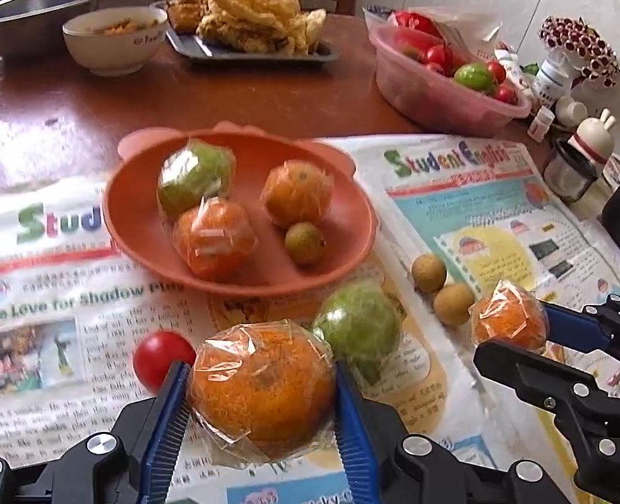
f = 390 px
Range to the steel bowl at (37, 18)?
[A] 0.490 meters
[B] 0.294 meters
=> [B] 0.294 meters
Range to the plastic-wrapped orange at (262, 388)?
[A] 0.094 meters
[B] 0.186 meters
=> [A] 0.094 meters
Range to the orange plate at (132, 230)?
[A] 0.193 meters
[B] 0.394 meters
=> [A] 0.193 meters
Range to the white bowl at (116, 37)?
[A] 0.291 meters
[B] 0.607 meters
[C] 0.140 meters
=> [A] 0.291 meters
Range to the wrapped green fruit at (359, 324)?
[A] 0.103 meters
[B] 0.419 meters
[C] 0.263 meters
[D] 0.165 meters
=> [D] 0.165 meters
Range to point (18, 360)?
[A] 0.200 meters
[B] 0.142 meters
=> [B] 0.142 meters
